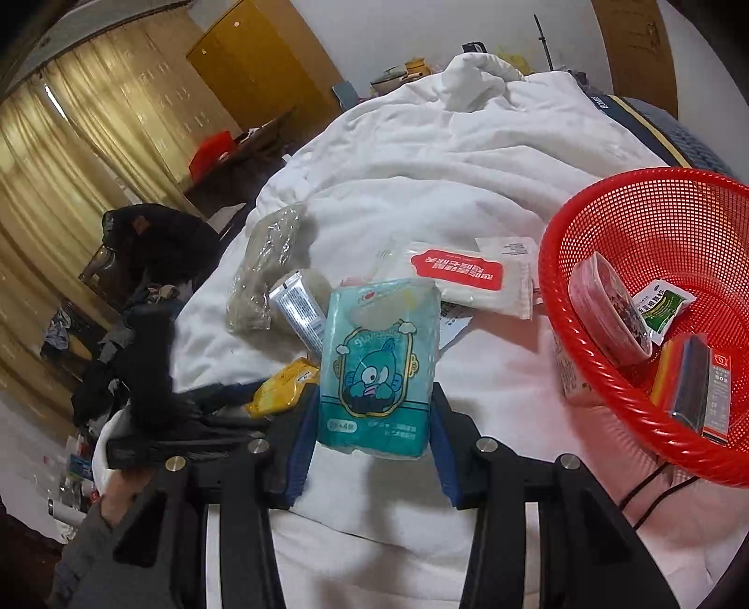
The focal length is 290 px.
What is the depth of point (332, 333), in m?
0.126
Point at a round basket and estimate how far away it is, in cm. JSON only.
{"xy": [614, 389], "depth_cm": 10.6}
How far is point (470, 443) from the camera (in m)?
0.081
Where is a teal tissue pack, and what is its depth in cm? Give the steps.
Location: (378, 360)
Edge pixels: (375, 457), (382, 280)
Size in the image = √((382 − 375)² + (457 − 280)²) = 177 px
Actual size ≈ 7.5 cm
Depth = focal length × actual size ÷ size in the image = 290 × 7.5 ÷ 177 = 12.3 cm
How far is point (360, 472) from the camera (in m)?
0.160
